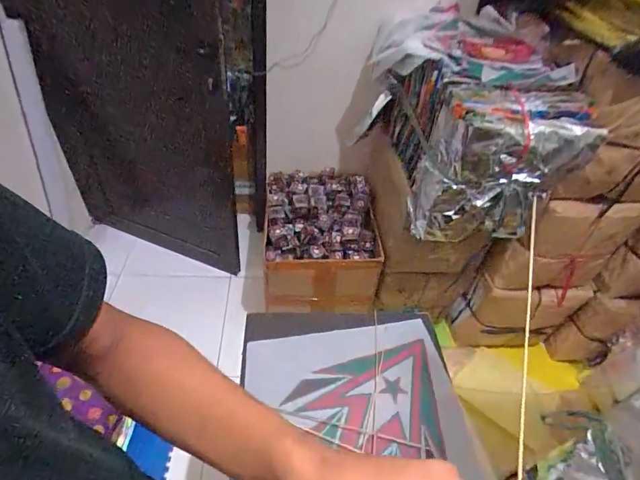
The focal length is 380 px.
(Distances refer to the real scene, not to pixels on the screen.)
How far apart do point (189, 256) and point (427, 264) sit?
114.8 cm

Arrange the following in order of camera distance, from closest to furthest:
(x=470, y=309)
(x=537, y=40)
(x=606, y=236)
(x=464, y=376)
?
(x=537, y=40) < (x=606, y=236) < (x=470, y=309) < (x=464, y=376)

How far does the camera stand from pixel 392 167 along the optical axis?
154.3 cm

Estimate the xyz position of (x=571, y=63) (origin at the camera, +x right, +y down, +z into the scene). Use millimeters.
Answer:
(676, -474, 1015)

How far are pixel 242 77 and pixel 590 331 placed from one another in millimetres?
1815

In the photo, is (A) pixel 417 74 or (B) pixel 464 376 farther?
(B) pixel 464 376

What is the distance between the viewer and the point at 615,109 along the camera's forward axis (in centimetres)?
93.3

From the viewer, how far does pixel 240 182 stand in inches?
81.08

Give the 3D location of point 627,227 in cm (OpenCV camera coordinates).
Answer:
(99.2, -4.0, 121.9)

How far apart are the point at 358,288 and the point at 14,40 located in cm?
149.3

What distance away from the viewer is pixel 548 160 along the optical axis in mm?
930

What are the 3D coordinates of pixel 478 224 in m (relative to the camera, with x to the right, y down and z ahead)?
(0.469, -0.047, 1.120)

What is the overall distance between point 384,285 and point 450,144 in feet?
2.398

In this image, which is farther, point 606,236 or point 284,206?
point 284,206

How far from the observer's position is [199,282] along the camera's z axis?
1.875 meters

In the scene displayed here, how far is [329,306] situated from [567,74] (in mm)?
1069

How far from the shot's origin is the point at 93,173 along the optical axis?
5.754ft

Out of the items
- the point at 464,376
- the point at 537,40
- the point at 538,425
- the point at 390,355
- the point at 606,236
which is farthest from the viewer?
the point at 464,376

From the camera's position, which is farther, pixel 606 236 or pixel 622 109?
pixel 606 236

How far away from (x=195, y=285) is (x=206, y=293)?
66 millimetres

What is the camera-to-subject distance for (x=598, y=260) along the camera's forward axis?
1.389 m

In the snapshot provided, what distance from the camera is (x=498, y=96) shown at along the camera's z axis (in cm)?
92.3

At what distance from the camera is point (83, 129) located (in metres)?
1.659
